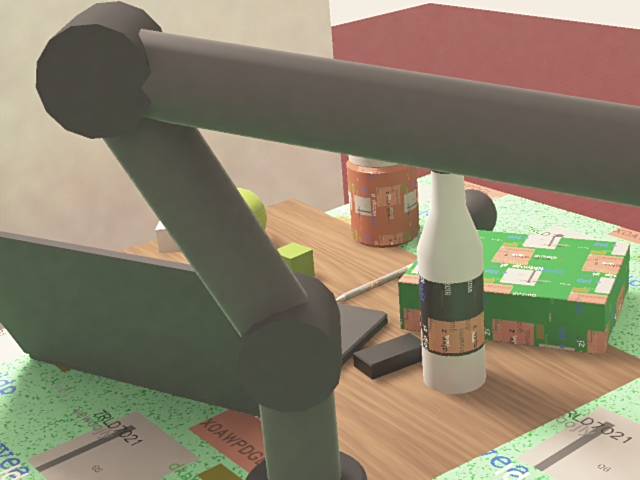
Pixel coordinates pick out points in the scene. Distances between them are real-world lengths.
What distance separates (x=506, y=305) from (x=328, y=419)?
333 millimetres

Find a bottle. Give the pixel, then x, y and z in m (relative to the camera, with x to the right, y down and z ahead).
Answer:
(451, 291), at (0.119, 0.047, 0.961)

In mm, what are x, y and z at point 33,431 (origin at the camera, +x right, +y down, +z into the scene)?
(-269, 180, 1000)

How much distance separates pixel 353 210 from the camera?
1339 mm

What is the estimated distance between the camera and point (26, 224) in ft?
4.77

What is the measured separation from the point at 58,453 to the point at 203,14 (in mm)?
784

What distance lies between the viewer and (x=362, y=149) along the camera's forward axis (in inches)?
25.57

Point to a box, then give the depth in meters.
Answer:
(542, 290), 1.062 meters

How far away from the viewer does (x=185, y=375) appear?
3.267ft

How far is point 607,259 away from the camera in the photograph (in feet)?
3.67

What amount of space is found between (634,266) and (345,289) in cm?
33.5

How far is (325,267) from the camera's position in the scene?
1297 millimetres

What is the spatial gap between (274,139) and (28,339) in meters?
0.53

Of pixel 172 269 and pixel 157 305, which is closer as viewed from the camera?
pixel 172 269

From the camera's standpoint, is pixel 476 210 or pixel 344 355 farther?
pixel 476 210

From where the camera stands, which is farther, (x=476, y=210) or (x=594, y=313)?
(x=476, y=210)

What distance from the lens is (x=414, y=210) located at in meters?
1.33

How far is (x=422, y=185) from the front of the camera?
1540 mm

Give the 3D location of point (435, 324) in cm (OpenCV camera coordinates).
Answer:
(10.6, 7.8, 98.1)
